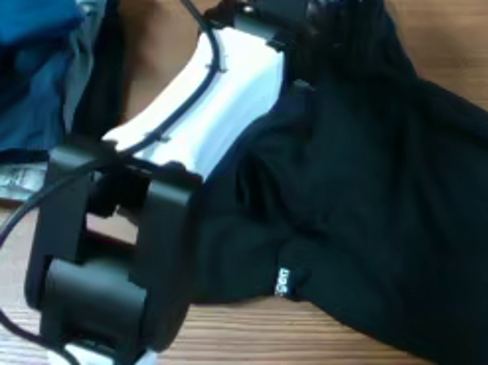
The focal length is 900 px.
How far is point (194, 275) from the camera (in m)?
0.597
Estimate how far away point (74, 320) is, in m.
0.573
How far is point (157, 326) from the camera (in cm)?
55.5
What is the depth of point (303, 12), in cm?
74.4
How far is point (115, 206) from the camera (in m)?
0.587
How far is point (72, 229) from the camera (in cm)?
55.1
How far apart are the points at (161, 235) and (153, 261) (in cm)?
1.7
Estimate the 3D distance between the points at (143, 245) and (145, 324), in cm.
5.0
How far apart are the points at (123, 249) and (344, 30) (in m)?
0.388
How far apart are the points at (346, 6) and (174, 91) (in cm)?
29.9
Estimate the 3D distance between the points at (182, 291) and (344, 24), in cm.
38.8
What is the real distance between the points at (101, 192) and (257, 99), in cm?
15.1
